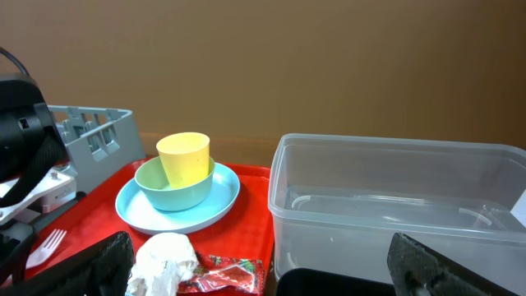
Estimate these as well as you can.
When laying out callouts, which side of the cup, left or right, is nearer the gripper? Answer: right
Taking x to grow rightward, would the offset dx = x_centre - x_object for the cup be positive or negative? Answer: positive
